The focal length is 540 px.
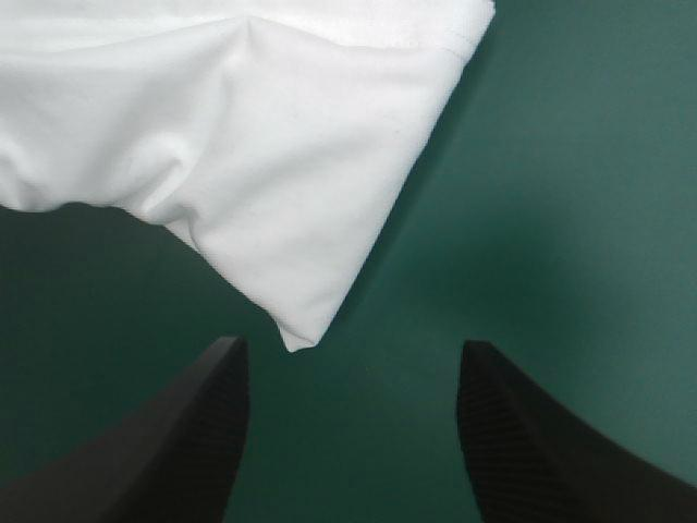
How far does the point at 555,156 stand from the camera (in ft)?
0.66

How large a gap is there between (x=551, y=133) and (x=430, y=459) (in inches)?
5.36

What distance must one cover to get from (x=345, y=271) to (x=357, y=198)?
0.094 ft

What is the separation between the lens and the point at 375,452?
22.5 cm

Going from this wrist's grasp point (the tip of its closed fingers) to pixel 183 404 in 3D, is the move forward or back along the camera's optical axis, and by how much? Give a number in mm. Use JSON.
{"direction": "back", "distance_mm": 34}

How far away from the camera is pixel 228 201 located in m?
0.21

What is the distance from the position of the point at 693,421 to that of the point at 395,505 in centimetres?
11.6

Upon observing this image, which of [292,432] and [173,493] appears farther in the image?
[292,432]

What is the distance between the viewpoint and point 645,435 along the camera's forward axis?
0.635 feet

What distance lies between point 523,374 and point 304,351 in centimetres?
14.3

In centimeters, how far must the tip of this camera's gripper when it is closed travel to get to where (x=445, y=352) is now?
10.0

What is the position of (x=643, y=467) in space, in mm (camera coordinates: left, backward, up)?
(-40, -73, -31)

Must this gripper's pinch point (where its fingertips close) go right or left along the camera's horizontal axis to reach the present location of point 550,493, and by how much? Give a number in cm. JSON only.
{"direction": "right", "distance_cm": 2.6}

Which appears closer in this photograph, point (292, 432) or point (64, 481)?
point (64, 481)

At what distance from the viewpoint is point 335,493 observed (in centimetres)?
23.2

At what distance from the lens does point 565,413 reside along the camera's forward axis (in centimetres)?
8.9

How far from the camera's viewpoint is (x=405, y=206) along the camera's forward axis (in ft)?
0.72

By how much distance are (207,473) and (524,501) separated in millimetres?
52

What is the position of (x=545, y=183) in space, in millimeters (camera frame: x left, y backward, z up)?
(-74, -202, 20)

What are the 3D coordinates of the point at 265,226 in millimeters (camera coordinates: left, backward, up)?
(32, -207, 4)

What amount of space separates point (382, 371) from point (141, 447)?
0.16 meters

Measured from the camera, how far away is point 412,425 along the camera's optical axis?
220mm

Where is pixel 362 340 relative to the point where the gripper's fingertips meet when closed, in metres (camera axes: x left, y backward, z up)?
(-0.005, -0.103, -0.012)

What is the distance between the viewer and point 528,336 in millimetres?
204

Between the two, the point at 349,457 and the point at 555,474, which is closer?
the point at 555,474
